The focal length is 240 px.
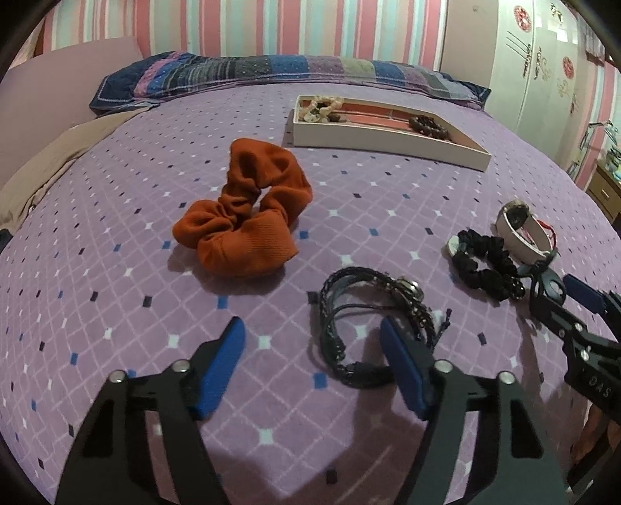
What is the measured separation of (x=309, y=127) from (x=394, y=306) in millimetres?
254

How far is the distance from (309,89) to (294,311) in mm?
847

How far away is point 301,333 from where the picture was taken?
12.3cm

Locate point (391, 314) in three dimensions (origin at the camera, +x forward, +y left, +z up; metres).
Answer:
(0.133, -0.048, -0.035)

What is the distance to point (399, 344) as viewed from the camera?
0.089 metres

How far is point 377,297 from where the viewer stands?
0.141 metres

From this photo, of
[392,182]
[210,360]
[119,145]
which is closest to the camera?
[210,360]

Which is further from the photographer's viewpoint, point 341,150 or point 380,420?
point 341,150

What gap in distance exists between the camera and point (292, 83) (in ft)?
2.737

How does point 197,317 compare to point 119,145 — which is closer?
point 197,317

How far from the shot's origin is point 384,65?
0.890 metres

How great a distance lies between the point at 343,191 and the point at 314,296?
0.402ft

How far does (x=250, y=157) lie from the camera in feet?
0.466

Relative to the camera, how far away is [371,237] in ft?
0.583

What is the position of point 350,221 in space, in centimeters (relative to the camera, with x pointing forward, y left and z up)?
(18.9, -3.1, 2.7)

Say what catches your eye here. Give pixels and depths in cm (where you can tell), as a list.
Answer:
- orange scrunchie (241,210): 15.4 cm
- bedspread (117,218): 18.5 cm
- tray (388,144): 29.9 cm
- braided bracelet (373,330)

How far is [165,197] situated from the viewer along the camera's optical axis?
0.677 feet
